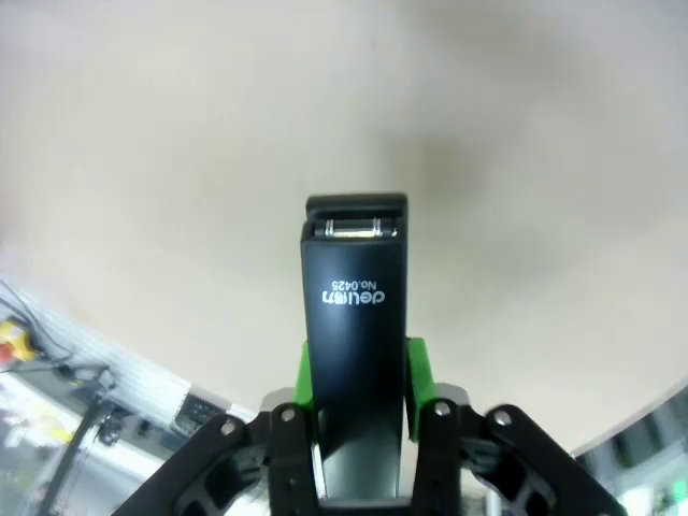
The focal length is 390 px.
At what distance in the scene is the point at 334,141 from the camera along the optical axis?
210mm

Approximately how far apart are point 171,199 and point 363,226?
0.189 m

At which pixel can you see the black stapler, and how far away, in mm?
[355,280], 107 mm

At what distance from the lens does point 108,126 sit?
216 mm

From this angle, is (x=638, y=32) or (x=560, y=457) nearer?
(x=560, y=457)

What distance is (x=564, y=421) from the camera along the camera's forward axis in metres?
0.361

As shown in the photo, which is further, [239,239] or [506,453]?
[239,239]

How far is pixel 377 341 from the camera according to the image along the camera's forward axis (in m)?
0.111

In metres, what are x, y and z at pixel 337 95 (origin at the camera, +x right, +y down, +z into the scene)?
(-0.004, -0.091, 0.194)

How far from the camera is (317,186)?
0.229 m

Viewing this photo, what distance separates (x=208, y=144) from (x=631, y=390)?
455 mm

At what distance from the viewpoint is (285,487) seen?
7.9cm

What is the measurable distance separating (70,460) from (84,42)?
0.600 m

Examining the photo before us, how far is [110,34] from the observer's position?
0.580 ft

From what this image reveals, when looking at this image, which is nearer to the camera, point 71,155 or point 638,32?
point 638,32

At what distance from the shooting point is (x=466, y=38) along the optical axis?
0.166m

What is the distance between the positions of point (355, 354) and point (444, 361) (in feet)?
0.730

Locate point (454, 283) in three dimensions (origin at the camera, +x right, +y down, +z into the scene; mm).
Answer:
(76, 12, 262)
